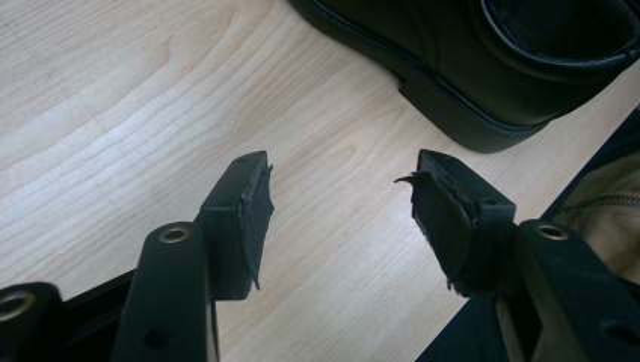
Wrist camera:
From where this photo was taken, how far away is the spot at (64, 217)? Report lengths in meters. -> 0.183 m.
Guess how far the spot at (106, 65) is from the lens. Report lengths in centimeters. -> It's roughly 20.2 cm from the lens.
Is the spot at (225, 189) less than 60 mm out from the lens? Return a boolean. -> false
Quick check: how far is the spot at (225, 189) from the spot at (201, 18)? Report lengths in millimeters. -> I'd say 181 mm.
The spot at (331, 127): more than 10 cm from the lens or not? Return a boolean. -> true
